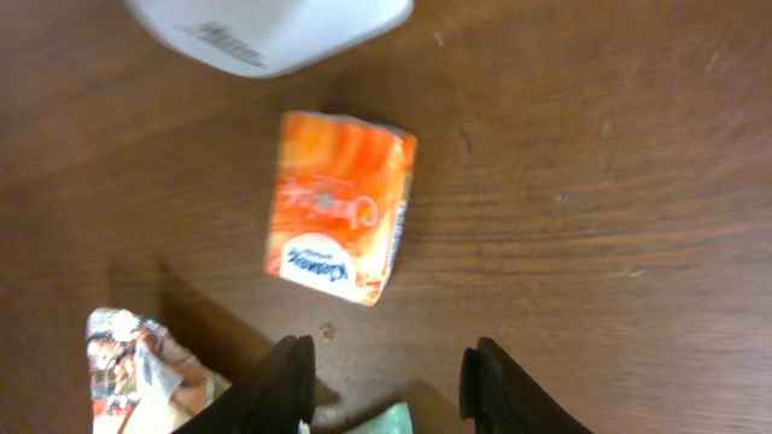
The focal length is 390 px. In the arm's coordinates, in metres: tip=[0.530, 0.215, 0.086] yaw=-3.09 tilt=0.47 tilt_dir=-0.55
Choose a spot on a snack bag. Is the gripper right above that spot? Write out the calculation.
Snack bag: pixel (346, 157)
Going straight down, the gripper lands at: (458, 265)
Error right in the picture ≈ -0.041 m
Error up in the picture ≈ 0.046 m
Picture right, in the arm's axes = (cos(yaw), sin(yaw)) = (cos(-3.09), sin(-3.09)) = (-0.999, -0.052)
Picture up, in the arm's axes = (-sin(yaw), cos(yaw)) = (0.052, -0.999)
Move = error right * picture right + error up * picture up = -0.041 * (-0.999, -0.052) + 0.046 * (0.052, -0.999) = (0.043, -0.044) m
New position = tip + move = (0.530, 0.215) + (0.043, -0.044) = (0.573, 0.171) m
Distance to move = sqrt(0.043^2 + (-0.044)^2) = 0.062 m
Lined up (within 0.02 m)? 0.062 >= 0.02, so no
